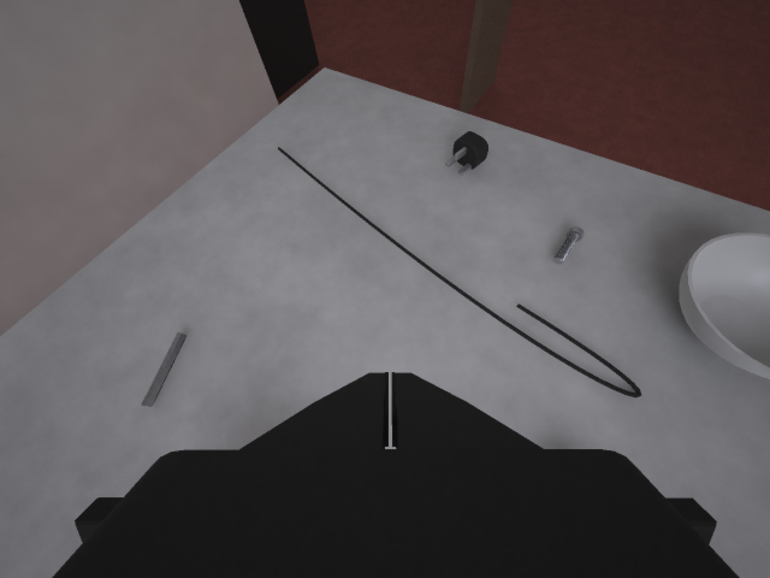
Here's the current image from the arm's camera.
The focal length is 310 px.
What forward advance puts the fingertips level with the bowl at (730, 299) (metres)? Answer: It's 0.183 m.
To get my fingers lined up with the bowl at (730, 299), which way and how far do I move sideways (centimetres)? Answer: It's 32.9 cm right.
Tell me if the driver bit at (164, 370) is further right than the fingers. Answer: Nope
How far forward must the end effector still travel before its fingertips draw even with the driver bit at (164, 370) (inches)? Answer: Approximately 6.4 in.
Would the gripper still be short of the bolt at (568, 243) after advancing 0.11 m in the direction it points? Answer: Yep
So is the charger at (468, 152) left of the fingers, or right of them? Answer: For the charger at (468, 152), it's right.
